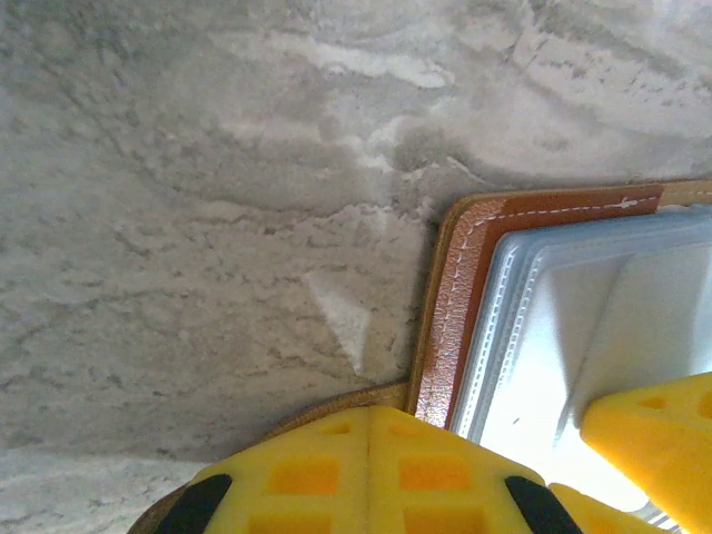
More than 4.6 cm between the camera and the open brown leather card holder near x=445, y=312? Yes
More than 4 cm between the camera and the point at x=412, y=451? Yes
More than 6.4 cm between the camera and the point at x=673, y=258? Yes
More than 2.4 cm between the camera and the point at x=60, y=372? Yes
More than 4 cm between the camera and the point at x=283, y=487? Yes
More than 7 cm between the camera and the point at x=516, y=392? Yes
